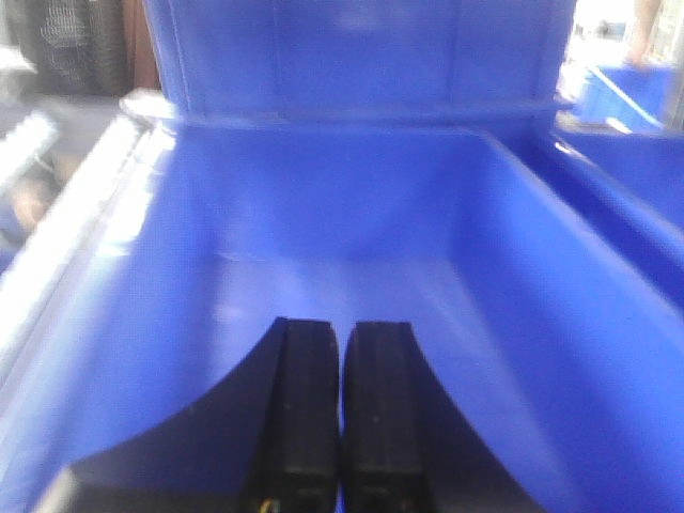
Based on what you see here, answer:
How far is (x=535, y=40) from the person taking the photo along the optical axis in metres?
0.585

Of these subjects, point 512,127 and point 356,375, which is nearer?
point 356,375

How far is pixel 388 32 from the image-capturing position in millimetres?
561

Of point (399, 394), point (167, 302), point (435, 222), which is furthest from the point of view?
point (435, 222)

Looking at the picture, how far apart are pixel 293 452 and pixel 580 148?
0.646 m

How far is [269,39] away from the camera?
0.551m

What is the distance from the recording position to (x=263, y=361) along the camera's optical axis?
3.84 inches

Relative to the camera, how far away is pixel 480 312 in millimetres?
568

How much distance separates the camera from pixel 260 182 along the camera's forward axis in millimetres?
592

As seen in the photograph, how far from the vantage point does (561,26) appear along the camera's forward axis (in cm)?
58.1

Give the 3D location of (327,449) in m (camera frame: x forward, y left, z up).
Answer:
(0.079, 0.000, -0.033)

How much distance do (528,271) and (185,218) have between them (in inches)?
13.01

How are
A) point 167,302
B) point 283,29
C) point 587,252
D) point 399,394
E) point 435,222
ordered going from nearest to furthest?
1. point 399,394
2. point 587,252
3. point 167,302
4. point 283,29
5. point 435,222

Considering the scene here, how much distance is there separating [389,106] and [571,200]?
21.7cm

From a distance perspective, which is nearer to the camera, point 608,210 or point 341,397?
point 341,397

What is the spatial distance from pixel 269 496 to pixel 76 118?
1081mm

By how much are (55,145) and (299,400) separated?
1.043 m

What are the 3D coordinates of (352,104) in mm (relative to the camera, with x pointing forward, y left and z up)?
(595, -27, 143)

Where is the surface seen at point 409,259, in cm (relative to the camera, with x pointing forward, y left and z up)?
(65.6, -10.1, -3.5)

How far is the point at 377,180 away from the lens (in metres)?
0.606

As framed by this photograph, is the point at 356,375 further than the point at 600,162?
No

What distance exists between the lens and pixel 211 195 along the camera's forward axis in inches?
23.33

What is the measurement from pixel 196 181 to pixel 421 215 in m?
0.264
